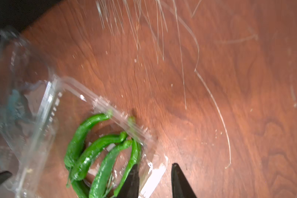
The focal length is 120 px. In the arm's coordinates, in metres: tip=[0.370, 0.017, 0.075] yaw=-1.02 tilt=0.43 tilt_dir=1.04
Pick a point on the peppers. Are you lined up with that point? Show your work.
Peppers: pixel (85, 155)
Where the gripper would land: (170, 140)
Error right in the image ≈ -0.115 m
Error up in the image ≈ -0.025 m
Image right, in the arm's axes = (cos(yaw), sin(yaw)) = (cos(-1.02), sin(-1.02)) = (0.523, -0.852)
Image up, in the arm's axes = (-sin(yaw), cos(yaw)) = (0.852, 0.523)
Move = error right * image right + error up * image up = -0.115 * (0.523, -0.852) + (-0.025) * (0.852, 0.523) = (-0.081, 0.085) m
Target = tip + move = (0.370, 0.017) + (-0.081, 0.085) = (0.289, 0.102) m
Length of the move = sqrt((-0.081)^2 + 0.085^2) = 0.117 m
Lined up (within 0.02 m)? 0.117 >= 0.02, so no
